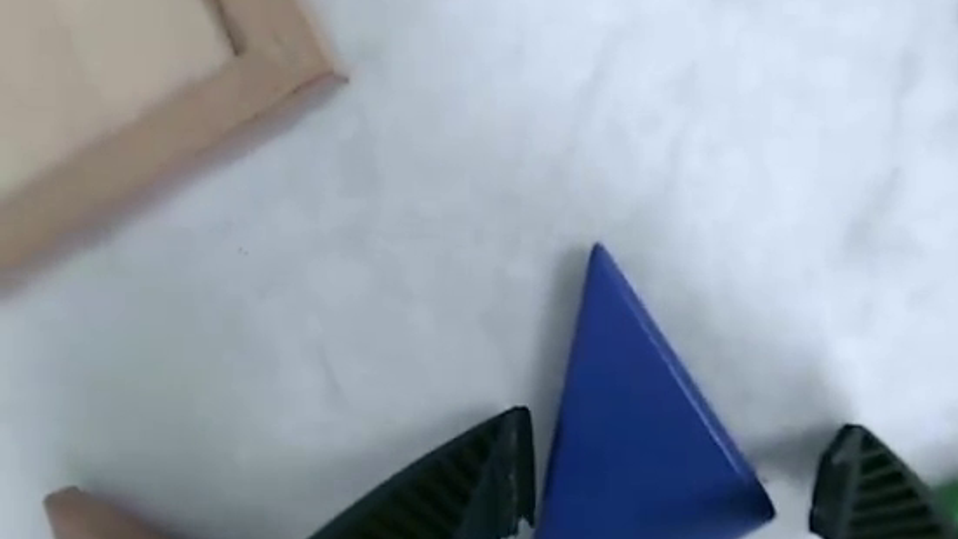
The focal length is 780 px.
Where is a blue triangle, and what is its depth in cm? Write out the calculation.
Pixel: (651, 489)
Opposite edges: (552, 452), (767, 496)
Size in pixels = √((767 − 552)² + (496 − 452)²) = 219 px
Actual size ≈ 3.5 cm
Depth = focal length × actual size / size in pixels = 780 × 3.5 / 219 = 12.5 cm
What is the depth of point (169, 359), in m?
0.140
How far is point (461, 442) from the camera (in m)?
0.116
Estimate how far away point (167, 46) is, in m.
0.125
